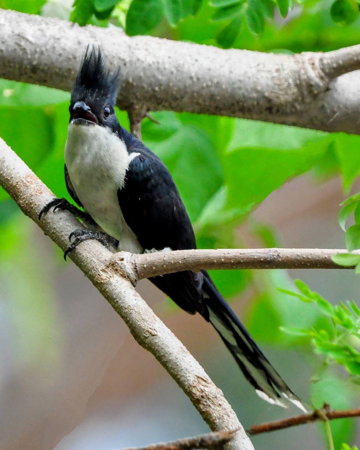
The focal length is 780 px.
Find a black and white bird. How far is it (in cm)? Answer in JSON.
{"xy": [144, 213], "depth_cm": 59.2}
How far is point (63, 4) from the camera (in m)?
0.637
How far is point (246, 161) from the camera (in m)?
0.576
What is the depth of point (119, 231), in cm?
61.9
